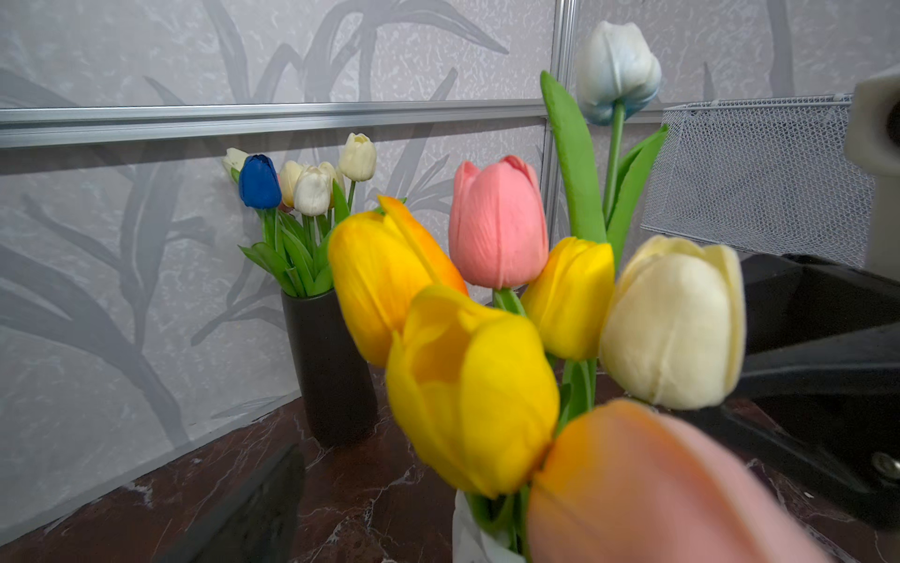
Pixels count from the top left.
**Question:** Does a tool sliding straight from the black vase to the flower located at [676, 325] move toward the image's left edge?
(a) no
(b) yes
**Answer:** a

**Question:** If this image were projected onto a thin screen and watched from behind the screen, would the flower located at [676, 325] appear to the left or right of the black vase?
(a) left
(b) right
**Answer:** a

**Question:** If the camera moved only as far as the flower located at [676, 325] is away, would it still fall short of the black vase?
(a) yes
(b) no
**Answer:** a

